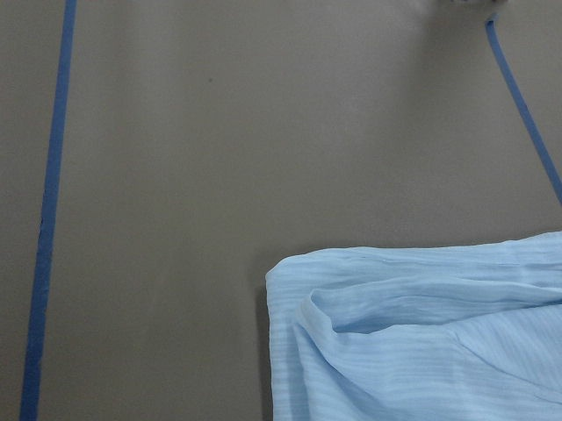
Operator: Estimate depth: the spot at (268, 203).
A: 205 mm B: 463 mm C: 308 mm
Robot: C
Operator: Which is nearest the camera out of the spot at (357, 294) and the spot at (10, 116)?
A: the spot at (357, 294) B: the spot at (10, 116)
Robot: A
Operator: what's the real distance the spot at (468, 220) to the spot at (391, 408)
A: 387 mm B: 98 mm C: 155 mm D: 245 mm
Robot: C
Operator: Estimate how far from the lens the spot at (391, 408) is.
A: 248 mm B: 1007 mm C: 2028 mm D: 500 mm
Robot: A
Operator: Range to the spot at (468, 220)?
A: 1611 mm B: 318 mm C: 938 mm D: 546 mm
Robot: B
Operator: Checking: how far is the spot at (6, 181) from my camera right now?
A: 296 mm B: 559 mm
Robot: A
